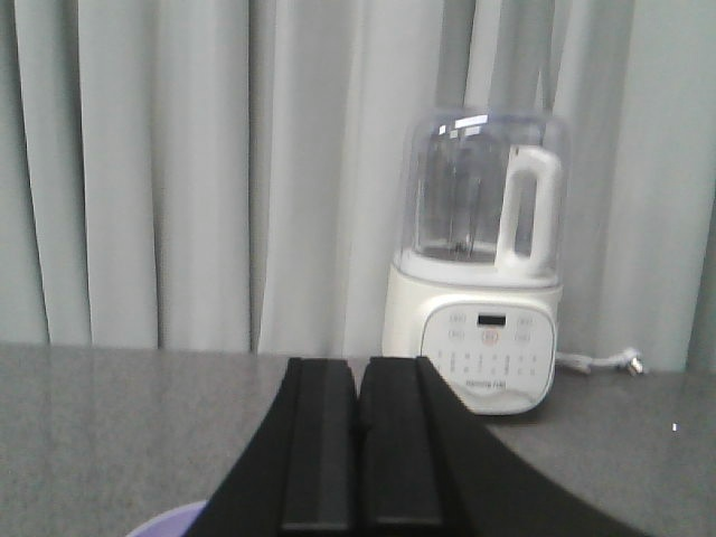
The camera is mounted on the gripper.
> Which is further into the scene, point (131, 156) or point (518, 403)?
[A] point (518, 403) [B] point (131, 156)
B
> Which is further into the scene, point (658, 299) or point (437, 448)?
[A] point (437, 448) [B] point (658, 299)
B
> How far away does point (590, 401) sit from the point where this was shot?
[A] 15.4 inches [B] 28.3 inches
B
